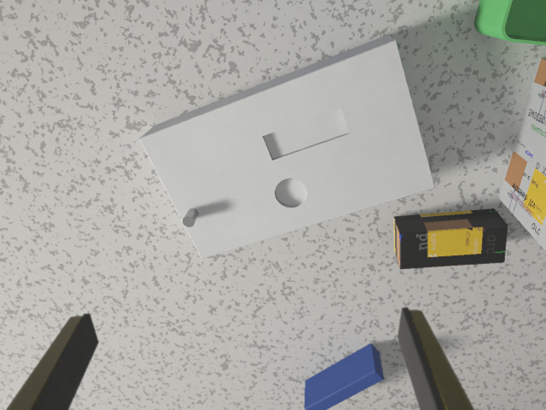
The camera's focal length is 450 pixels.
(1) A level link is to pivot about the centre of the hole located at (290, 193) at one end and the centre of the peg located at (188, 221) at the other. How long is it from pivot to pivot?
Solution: roughly 0.067 meters
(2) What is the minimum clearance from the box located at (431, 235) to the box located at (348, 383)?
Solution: roughly 0.089 meters
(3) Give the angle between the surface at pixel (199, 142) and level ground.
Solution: roughly 0 degrees
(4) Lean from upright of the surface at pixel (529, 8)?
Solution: roughly 90 degrees
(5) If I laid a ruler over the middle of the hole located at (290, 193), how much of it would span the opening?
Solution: roughly 0.021 meters
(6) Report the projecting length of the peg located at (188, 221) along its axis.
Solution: roughly 0.012 meters
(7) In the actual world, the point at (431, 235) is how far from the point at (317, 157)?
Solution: roughly 0.094 meters
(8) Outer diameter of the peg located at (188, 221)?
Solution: roughly 0.008 meters
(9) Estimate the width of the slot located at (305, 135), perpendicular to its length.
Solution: roughly 0.016 meters
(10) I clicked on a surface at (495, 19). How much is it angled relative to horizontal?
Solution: roughly 90 degrees
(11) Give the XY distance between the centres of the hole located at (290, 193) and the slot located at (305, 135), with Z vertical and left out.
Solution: roughly 0.039 meters
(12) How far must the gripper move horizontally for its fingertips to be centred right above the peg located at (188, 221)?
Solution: roughly 0.083 meters
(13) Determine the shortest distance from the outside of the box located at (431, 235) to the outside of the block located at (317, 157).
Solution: roughly 0.027 meters
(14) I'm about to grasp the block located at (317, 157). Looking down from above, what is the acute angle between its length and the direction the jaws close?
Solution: roughly 20 degrees
